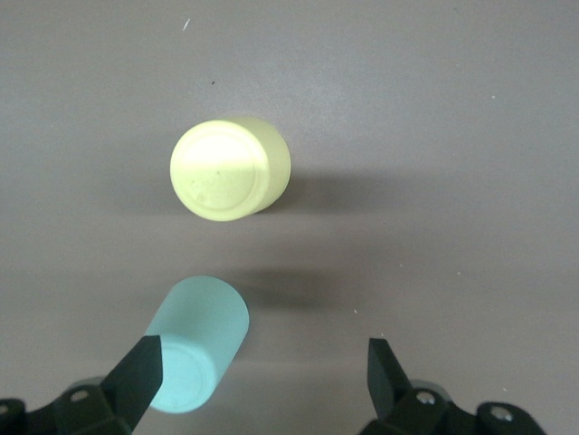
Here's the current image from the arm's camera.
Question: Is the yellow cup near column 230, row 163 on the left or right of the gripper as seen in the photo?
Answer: Left!

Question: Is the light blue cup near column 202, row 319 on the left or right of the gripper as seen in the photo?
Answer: Left!

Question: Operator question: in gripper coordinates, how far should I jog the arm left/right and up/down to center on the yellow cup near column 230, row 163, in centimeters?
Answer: Go 2.2 cm to the left and 8.6 cm up.

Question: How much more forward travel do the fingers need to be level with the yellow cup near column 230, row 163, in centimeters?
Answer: 3.8 cm along the approach axis.

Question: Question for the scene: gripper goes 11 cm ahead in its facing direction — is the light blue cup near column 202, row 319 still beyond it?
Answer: nope

